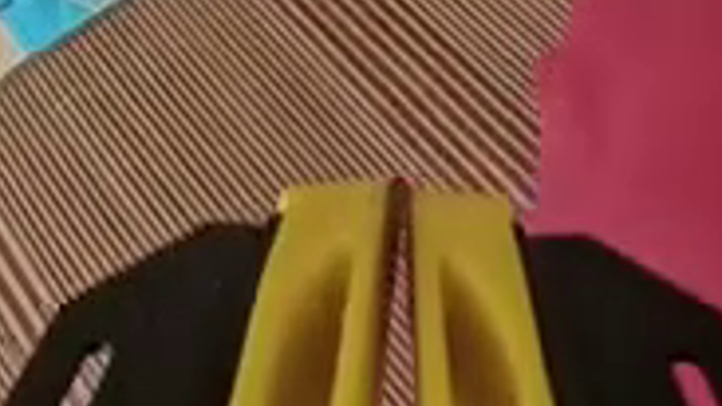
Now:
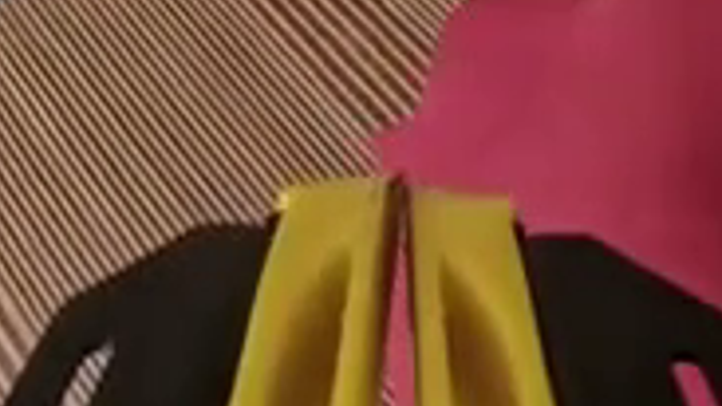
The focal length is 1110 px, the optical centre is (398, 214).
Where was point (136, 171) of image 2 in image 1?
[207, 219]
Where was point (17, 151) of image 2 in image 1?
[88, 201]
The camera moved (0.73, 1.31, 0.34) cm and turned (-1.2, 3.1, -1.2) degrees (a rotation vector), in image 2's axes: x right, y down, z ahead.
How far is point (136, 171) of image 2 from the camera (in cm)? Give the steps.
Same point in image 1: (207, 219)
Lens distortion: small
With the camera's turn undone = (207, 219) rotated by (1.2, -3.1, 1.2) degrees = (145, 191)
Disparity in y = 191 - 171 = 20 px
Pixels from centre = 191 - 214 = -23 px
Depth = (focal length * move down - pixels from centre * move ahead) / disparity = (1110 * 1.31 - (-23) * 0.34) / 20 = (1454.1 - (-7.82)) / 20 = 1461.92 / 20 = 73.1 cm
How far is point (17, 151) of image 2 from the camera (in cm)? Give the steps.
Same point in image 1: (88, 201)
Lens distortion: too large to triangulate
Depth ≈ 74.8 cm
